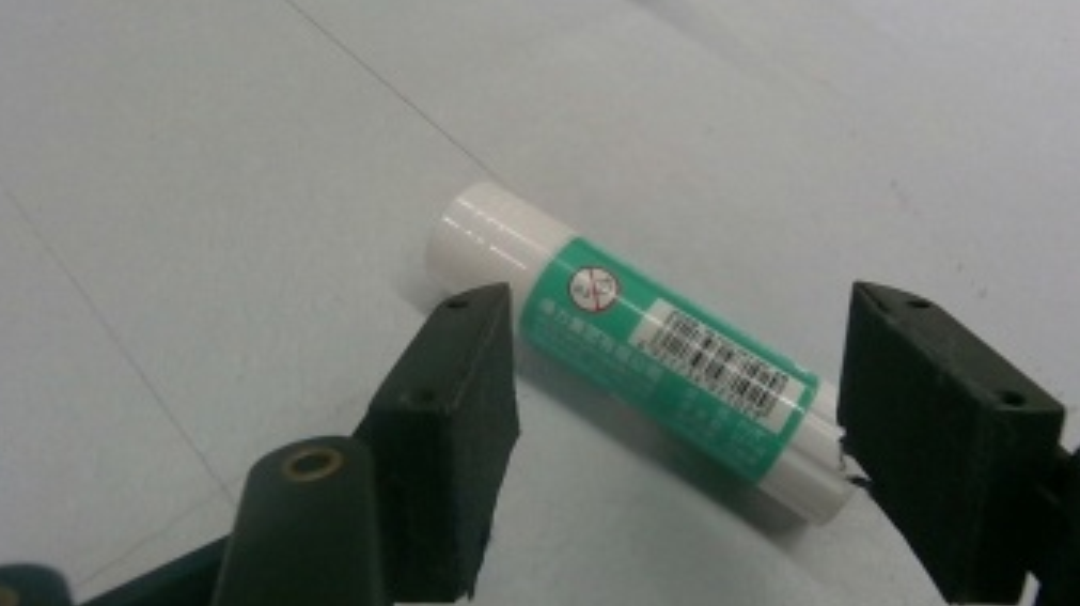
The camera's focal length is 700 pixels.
the green label overall length	2.2 inches
the glue stick overall length	3.7 inches
the glue stick width	0.9 inches
